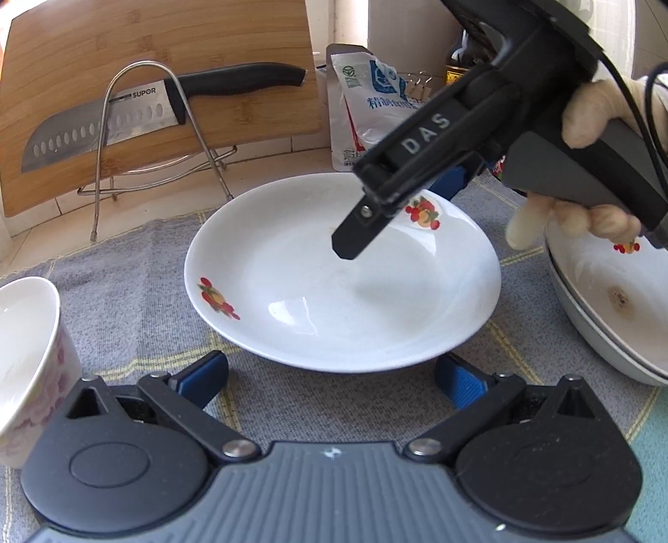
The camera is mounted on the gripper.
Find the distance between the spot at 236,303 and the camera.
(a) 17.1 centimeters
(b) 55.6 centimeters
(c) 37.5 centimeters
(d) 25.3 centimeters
a
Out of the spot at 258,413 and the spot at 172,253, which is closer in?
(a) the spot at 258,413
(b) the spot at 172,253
a
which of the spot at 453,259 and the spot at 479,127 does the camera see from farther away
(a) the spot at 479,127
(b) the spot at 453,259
b
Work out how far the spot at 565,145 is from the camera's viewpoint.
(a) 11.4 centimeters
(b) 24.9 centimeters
a
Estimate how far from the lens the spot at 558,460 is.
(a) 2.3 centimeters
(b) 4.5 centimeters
b
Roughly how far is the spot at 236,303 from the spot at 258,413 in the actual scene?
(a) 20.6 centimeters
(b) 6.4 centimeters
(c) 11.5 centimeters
b
